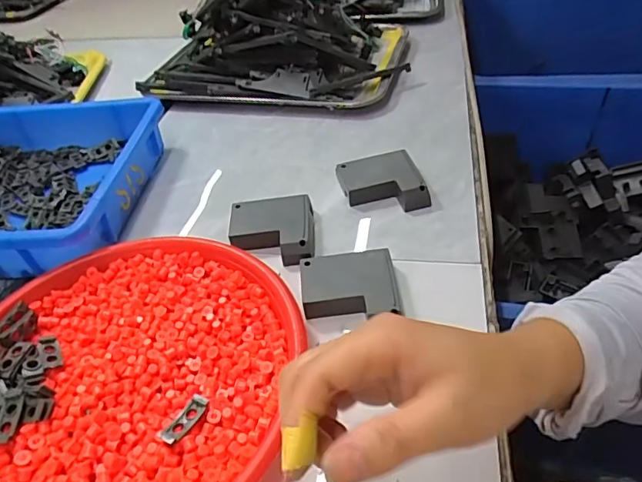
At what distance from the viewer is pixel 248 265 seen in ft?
1.285

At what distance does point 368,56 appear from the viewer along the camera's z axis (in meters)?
0.739

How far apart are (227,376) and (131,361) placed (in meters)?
0.071

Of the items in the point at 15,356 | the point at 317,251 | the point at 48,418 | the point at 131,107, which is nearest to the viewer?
the point at 48,418

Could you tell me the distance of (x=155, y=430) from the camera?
306mm

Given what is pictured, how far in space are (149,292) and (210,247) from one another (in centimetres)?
6.0

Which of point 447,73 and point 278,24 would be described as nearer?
point 278,24

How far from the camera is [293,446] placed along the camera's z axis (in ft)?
0.618

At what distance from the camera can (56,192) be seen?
1.766 ft

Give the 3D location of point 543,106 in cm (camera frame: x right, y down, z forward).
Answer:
(36.8, -22.2, 80.6)

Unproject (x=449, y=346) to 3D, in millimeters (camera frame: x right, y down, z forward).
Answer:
(55, 46, 211)

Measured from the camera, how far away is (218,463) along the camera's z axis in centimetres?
28.3

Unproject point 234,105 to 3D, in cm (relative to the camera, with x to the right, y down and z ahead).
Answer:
(-11.4, -17.8, 64.0)

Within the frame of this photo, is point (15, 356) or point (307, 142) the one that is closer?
point (15, 356)

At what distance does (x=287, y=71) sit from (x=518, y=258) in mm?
433

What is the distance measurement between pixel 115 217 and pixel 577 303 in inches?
15.60

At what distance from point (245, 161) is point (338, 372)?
1.347 feet

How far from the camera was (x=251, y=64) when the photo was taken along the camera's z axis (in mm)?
648

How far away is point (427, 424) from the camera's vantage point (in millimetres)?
191

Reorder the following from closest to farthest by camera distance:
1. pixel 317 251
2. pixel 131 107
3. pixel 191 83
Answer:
pixel 317 251
pixel 131 107
pixel 191 83

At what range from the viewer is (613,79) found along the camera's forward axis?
78.3cm

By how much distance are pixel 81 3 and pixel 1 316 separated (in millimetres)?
1084

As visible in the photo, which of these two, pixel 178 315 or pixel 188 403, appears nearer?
pixel 188 403
